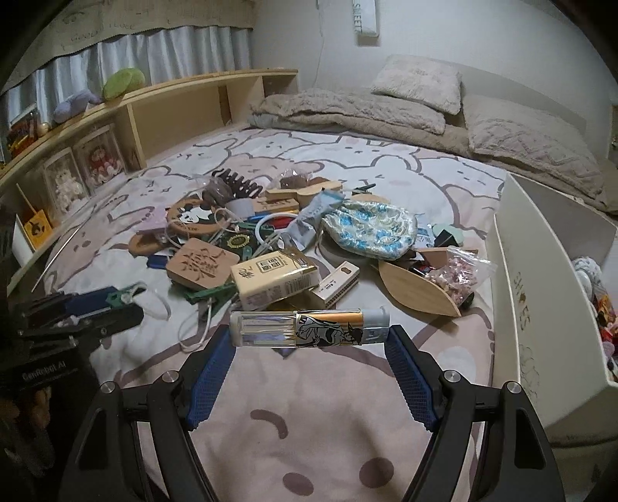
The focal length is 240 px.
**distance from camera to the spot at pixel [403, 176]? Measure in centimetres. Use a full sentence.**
From where the picture was taken, the spot at pixel [403, 176] is about 47.1 cm away.

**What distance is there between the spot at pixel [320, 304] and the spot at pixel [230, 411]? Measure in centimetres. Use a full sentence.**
The estimated distance from the spot at pixel [230, 411] to the spot at pixel [320, 304] is 12.5 cm.

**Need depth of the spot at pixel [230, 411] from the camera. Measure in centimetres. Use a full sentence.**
The spot at pixel [230, 411] lies at roughly 15.0 cm from the camera.

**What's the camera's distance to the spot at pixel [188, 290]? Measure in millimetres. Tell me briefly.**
The depth of the spot at pixel [188, 290] is 246 mm.

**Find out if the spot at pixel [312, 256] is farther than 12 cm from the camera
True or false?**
true

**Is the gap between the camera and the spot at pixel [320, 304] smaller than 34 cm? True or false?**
true

